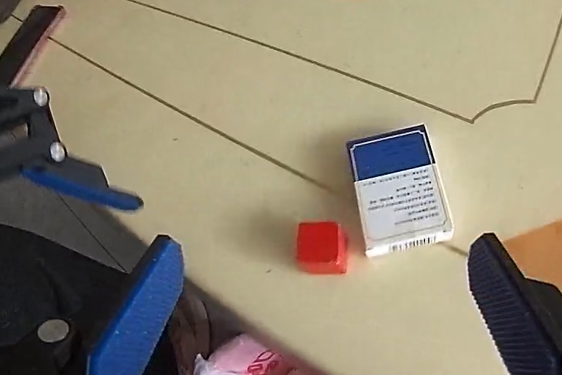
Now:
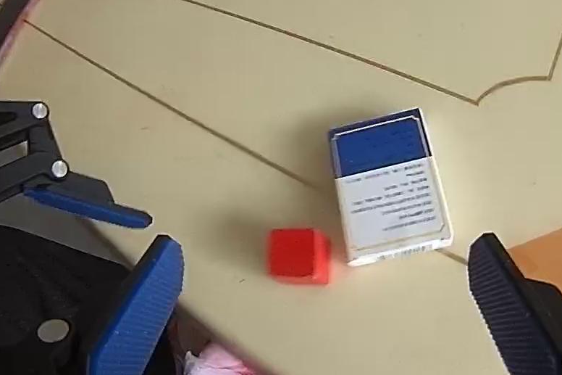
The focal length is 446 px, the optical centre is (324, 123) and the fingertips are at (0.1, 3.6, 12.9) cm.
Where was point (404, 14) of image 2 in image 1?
[410, 46]
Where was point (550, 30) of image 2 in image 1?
[535, 60]
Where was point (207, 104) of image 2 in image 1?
[234, 119]
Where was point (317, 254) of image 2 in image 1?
[339, 244]
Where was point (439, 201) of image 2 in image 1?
[441, 200]
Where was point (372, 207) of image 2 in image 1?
[385, 205]
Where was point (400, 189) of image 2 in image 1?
[409, 190]
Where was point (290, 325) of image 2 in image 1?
[312, 309]
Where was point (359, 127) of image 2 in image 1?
[374, 139]
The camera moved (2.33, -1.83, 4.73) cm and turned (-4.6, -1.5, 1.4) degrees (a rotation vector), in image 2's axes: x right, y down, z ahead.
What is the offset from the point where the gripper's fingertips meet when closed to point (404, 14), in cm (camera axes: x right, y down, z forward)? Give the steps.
Same point in image 1: (410, 46)
Lens distortion: small
With the camera's turn undone = (410, 46) rotated by (4.6, 1.5, -1.4) degrees = (421, 6)
Disparity in x = 421 - 404 = 17 px
Pixels from centre = 421 - 324 = 97 px
Depth = (focal length * move right - pixels from centre * move ahead) / disparity = (446 * 2.33 - 97 * 4.73) / 17 = (1039.18 - 458.81) / 17 = 580.37 / 17 = 34.1 cm
Right of the camera: about 6.4 cm
Down from the camera: about -8.6 cm
Offset = (right, down, depth) - fingertips = (6.4, -8.6, 34.1) - (0.1, 3.6, 12.9) = (6.3, -12.2, 21.2) cm
Between the fingers? no
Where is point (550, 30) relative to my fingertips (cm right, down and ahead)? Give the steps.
Same point in image 1: (535, 60)
Lens distortion: too large to triangulate
Depth: about 30.2 cm
Right of the camera: about 17.1 cm
Down from the camera: about -7.0 cm
Offset = (right, down, depth) - fingertips = (17.1, -7.0, 30.2) - (0.1, 3.6, 12.9) = (17.0, -10.6, 17.3) cm
Between the fingers? no
